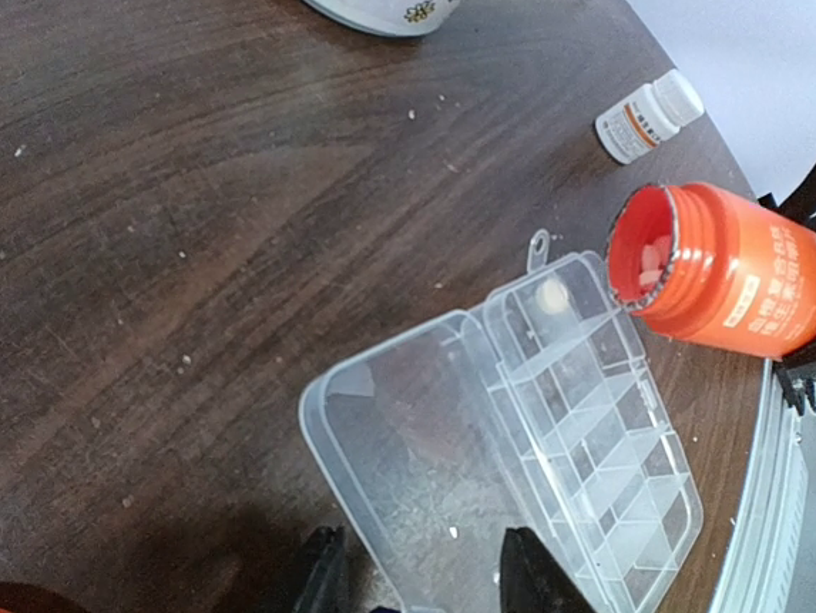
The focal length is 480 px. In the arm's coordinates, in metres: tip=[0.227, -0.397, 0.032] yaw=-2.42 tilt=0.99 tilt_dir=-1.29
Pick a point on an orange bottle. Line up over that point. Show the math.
Orange bottle: at (754, 284)
Where the gripper would land: (378, 544)
Offset right in the image ≈ 0.082 m
Offset up in the image ≈ 0.065 m
Image right, in the arm's axes = (cos(yaw), sin(yaw)) = (cos(-2.42), sin(-2.42)) = (-0.751, -0.661)
Image up, in the arm's axes = (-sin(yaw), cos(yaw)) = (0.661, -0.751)
Move = offset right · image right + offset up · image up = 0.082 · (-0.751, -0.661) + 0.065 · (0.661, -0.751) = (-0.019, -0.103) m
Goal = tip + move = (0.227, -0.397) + (-0.019, -0.103) = (0.208, -0.500) m
Length of the move = √((-0.019)² + (-0.103)²) = 0.105 m
Already lined up (within 0.02 m)? 0.105 ≥ 0.02, so no
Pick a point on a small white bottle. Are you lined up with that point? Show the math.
Small white bottle: at (652, 113)
Where the gripper would land: (378, 544)
Offset right in the image ≈ 0.130 m
Offset up in the image ≈ 0.193 m
Image right, in the arm's axes = (cos(yaw), sin(yaw)) = (cos(-2.42), sin(-2.42)) = (-0.751, -0.661)
Image up, in the arm's axes = (-sin(yaw), cos(yaw)) = (0.661, -0.751)
Move = offset right · image right + offset up · image up = 0.130 · (-0.751, -0.661) + 0.193 · (0.661, -0.751) = (0.030, -0.231) m
Goal = tip + move = (0.227, -0.397) + (0.030, -0.231) = (0.257, -0.628) m
Length of the move = √(0.030² + (-0.231)²) = 0.233 m
Lined up (within 0.02 m)? 0.233 ≥ 0.02, so no
